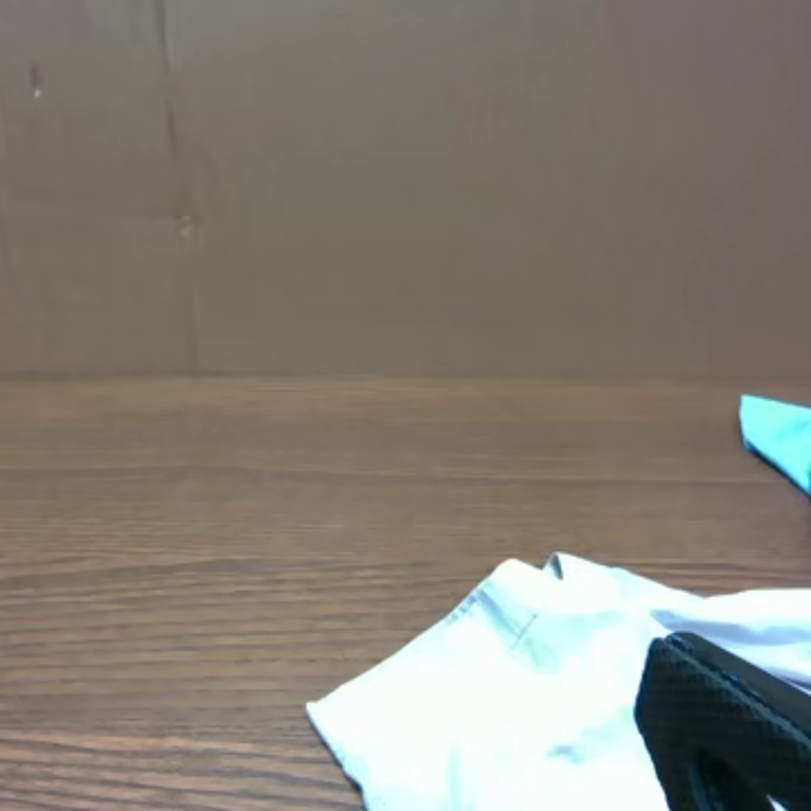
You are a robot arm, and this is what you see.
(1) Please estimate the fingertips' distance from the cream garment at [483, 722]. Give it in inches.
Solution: The distance from the fingertips to the cream garment at [483, 722] is 9.4 in.
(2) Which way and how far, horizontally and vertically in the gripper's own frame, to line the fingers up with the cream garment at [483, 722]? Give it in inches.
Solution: To line the gripper up with the cream garment at [483, 722] in its own frame, it should move 2.9 in right and 6.8 in down.
